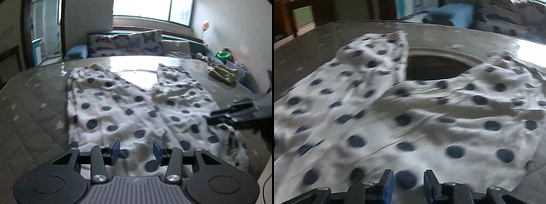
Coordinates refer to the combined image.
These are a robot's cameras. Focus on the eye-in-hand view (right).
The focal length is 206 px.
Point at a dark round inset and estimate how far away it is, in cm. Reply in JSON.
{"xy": [435, 65], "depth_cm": 35.3}
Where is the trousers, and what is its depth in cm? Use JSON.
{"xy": [430, 115], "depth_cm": 24.6}
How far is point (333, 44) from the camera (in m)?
0.497
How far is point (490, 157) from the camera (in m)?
0.195
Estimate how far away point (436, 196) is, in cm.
9.2
